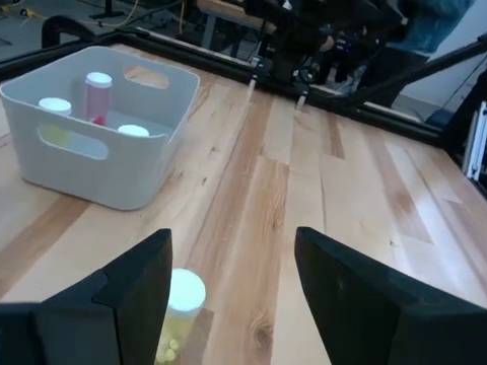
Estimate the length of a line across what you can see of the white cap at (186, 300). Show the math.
Actual size: about 2.6 cm
Endpoints: (184, 317), (190, 270)
Size in pixels = sqrt((190 - 184)^2 + (317 - 270)^2) = 47 px
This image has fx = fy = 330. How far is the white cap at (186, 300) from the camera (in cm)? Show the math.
Distance = focal length * actual size / size in pixels = 330 * 2.6 / 47 = 18.3 cm
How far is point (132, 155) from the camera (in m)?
0.260
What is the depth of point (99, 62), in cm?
40.8
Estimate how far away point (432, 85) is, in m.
3.518
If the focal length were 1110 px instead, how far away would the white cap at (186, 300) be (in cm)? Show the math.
Distance = focal length * actual size / size in pixels = 1110 * 2.6 / 47 = 61.4 cm
